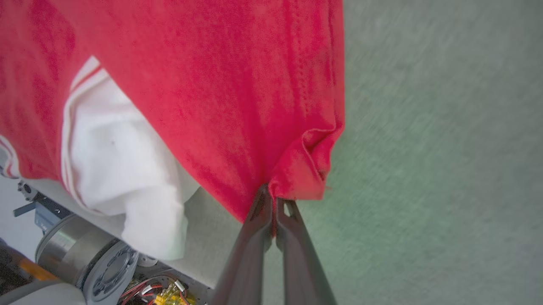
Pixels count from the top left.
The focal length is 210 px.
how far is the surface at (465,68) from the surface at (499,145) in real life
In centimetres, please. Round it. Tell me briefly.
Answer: Roughly 4 cm.
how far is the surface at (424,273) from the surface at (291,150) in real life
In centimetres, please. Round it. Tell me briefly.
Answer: Roughly 12 cm.
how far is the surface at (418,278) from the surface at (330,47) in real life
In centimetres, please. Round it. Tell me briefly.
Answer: Roughly 15 cm.
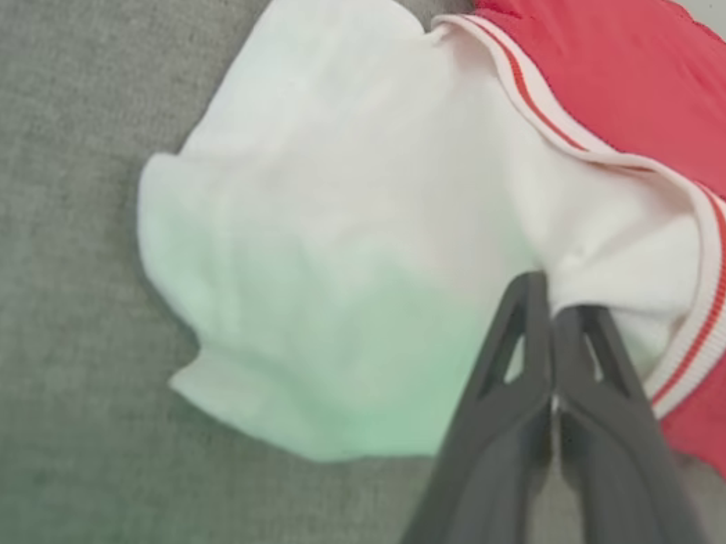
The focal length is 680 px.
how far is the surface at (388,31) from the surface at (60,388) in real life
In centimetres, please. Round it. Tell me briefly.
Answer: Roughly 11 cm.
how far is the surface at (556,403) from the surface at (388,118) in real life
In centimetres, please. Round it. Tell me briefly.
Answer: Roughly 10 cm.
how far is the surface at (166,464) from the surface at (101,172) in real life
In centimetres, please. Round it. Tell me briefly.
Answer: Roughly 6 cm.
